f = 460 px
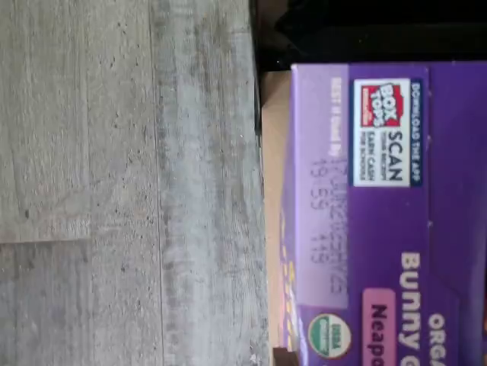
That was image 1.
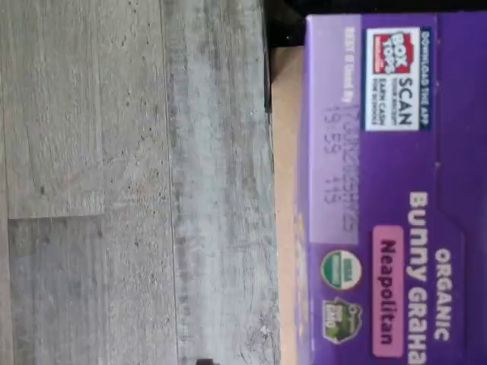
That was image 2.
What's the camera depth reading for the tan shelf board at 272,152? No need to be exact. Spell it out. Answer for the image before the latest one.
Twelve inches
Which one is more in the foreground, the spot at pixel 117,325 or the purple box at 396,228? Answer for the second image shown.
The purple box at 396,228
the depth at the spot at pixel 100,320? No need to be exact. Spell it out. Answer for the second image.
Fifteen inches
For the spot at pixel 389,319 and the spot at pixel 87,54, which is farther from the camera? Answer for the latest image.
The spot at pixel 87,54
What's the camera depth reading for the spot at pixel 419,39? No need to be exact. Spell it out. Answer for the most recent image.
Four inches
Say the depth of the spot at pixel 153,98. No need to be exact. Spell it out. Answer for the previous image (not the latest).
Fifteen inches
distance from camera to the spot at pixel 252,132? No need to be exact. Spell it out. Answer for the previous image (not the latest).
Fifteen inches
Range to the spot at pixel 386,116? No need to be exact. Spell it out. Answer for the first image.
Four inches
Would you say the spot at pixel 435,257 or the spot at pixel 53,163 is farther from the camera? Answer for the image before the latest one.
The spot at pixel 53,163
